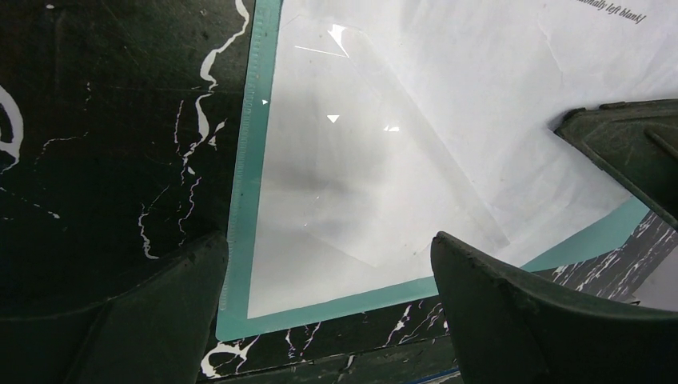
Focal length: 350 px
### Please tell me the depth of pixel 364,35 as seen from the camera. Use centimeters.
approximately 13.0 centimetres

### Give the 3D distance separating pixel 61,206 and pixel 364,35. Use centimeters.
approximately 12.2 centimetres

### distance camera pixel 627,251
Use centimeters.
approximately 45.3 centimetres

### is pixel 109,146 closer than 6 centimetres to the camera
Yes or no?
no

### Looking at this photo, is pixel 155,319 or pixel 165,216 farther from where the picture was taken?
pixel 165,216

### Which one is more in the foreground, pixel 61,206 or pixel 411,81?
pixel 61,206

